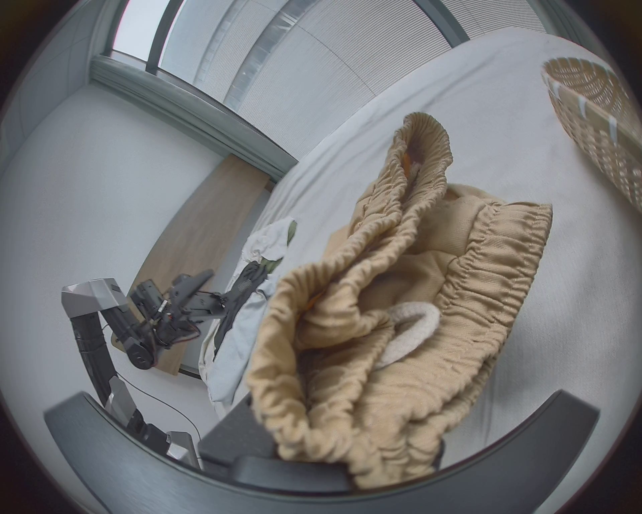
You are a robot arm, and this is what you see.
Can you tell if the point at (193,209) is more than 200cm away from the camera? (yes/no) No
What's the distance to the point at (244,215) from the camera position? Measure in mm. Approx. 1117mm
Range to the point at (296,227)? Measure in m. Approx. 0.516m
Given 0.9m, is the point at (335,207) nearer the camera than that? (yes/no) Yes
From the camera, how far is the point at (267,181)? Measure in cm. Approx. 132.5cm
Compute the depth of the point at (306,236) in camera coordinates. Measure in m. Approx. 0.428m
